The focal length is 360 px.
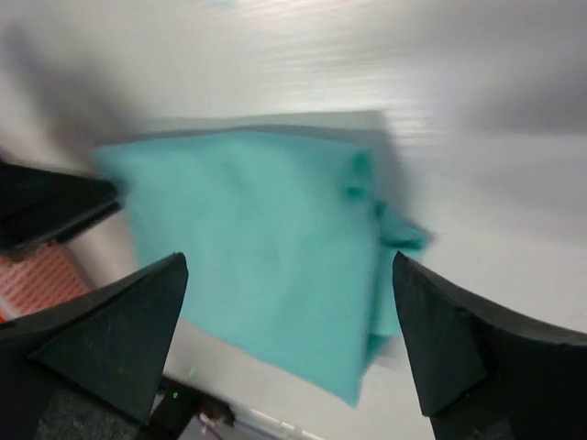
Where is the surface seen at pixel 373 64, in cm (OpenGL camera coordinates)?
(3.6, 7.6, -17.8)

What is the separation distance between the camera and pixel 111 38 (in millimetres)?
240

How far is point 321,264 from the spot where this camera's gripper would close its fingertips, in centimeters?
8.2

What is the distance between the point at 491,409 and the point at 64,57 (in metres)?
0.337

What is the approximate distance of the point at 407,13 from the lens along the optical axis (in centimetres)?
15.9

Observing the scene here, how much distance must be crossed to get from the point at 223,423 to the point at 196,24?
0.648m

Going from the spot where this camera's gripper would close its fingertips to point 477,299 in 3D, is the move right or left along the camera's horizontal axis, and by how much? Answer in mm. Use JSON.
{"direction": "right", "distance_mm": 52}

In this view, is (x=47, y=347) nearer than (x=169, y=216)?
Yes

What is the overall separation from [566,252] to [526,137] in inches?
2.82

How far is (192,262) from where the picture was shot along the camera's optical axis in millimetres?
306

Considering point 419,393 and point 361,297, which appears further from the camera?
point 361,297

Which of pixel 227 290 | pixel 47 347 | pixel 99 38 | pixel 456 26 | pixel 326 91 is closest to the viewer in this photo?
pixel 47 347

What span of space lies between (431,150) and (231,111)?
126mm

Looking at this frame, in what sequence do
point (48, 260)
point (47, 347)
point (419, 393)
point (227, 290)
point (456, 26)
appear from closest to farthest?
point (47, 347) → point (419, 393) → point (456, 26) → point (227, 290) → point (48, 260)

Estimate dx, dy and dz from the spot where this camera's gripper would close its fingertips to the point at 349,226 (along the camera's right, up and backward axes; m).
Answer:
(0.033, 0.013, -0.059)

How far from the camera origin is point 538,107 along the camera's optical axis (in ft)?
0.519

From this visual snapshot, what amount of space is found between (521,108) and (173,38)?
0.197 metres

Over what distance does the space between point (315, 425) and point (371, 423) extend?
108 millimetres

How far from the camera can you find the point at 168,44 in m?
0.224

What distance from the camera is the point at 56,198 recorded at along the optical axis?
0.250 meters

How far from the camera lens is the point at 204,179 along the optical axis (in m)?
0.248

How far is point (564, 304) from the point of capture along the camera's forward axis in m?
0.210

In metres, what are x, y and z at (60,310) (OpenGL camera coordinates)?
(-0.059, -0.023, -0.088)

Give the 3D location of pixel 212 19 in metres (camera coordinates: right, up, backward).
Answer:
(-0.050, 0.112, -0.201)

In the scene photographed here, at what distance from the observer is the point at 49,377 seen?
69mm

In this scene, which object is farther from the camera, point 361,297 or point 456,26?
point 361,297

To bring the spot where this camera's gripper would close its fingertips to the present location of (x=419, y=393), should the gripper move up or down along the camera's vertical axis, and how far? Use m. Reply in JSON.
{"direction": "down", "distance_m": 0.038}
